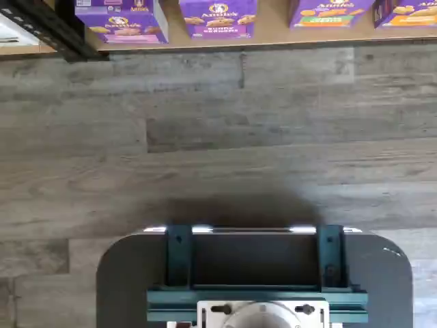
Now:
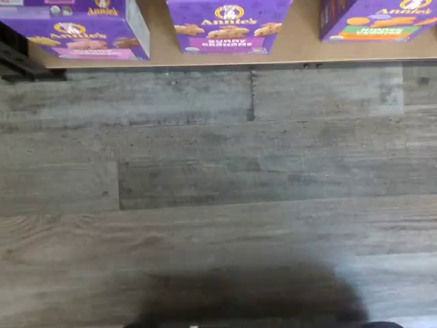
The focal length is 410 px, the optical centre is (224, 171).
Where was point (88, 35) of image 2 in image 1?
[129, 25]
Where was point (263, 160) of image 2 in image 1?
[251, 117]
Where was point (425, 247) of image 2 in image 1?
[370, 179]
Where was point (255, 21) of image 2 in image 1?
[236, 14]
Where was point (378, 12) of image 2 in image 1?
[318, 6]
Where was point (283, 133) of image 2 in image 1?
[265, 97]
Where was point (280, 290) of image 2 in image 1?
[262, 211]
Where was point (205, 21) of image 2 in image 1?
[204, 14]
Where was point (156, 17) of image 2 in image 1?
[173, 13]
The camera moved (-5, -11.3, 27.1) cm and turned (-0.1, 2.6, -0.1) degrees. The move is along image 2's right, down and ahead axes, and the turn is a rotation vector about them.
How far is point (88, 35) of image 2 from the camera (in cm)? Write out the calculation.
In image 1: (129, 25)
Lens distortion: small
With the camera's turn undone = (129, 25) rotated by (0.1, -2.6, 0.1) degrees = (109, 22)
Parallax in x = 109 - 88 = 21 px
Pixels from centre = 109 - 224 = -115 px
Depth = (focal length * move right - pixels from centre * move ahead) / parallax = (410 * (-5) - (-115) * 27.1) / 21 = (-2050 - (-3116.5)) / 21 = 1066.5 / 21 = 50.8 cm
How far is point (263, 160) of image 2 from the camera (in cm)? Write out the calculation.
In image 1: (251, 117)
Lens distortion: small
With the camera's turn undone = (251, 117) rotated by (0.1, -2.6, 0.1) degrees = (232, 116)
Parallax in y = 116 - 160 = -44 px
Pixels from centre = 116 - 171 = -55 px
Depth = (focal length * move down - pixels from centre * move ahead) / parallax = (410 * (-11.3) - (-55) * 27.1) / (-44) = (-4633 - (-1490.5)) / (-44) = -3142.5 / (-44) = 71.4 cm
